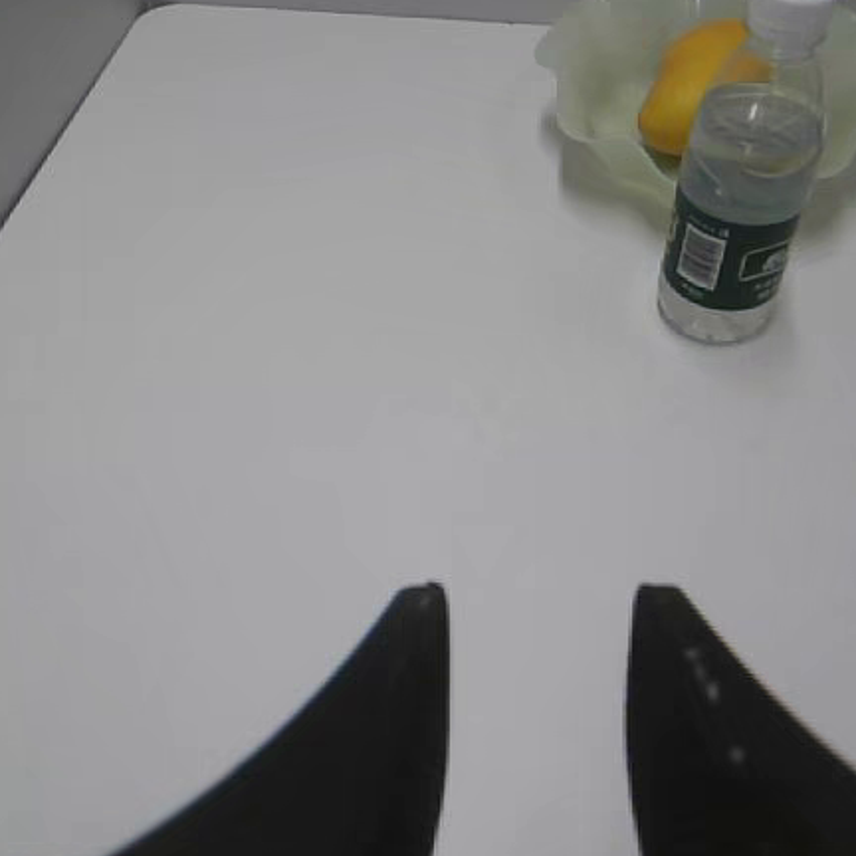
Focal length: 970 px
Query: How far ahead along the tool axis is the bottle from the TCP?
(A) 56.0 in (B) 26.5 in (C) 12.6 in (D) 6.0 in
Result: C
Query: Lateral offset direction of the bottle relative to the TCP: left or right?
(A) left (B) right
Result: B
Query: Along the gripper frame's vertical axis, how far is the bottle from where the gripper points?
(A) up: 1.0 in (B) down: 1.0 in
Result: A
